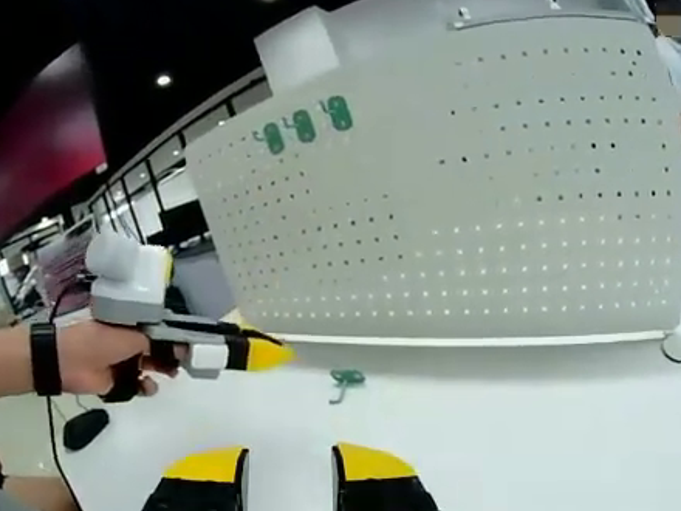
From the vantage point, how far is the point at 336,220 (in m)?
0.427

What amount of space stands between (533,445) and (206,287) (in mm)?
2439

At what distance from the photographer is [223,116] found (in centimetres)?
374.7

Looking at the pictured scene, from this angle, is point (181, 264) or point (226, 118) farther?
point (226, 118)

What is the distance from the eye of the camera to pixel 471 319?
388mm

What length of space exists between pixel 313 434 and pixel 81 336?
0.250m

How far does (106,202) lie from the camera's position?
16.564 feet

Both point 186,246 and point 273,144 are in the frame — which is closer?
point 273,144

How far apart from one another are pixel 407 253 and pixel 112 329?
331mm

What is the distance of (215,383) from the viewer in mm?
451

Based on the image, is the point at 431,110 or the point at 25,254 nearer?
the point at 431,110

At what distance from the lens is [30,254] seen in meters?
3.542

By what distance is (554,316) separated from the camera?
0.333 m

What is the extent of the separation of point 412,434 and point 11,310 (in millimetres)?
5866

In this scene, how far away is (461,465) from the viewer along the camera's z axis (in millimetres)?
225

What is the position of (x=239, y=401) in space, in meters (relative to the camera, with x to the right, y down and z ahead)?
(-0.133, 0.196, 0.393)

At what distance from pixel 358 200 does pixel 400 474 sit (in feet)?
1.158

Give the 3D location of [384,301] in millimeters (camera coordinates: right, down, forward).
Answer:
(60, 60, 437)

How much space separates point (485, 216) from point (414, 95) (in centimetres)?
15.3

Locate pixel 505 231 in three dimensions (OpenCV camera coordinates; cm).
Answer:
(18.6, -3.1, 33.6)

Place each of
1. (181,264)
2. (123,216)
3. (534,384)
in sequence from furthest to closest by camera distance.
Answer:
(123,216) → (181,264) → (534,384)

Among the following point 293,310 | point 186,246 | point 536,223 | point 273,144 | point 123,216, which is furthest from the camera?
point 123,216

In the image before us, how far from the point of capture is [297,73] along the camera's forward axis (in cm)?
254.7
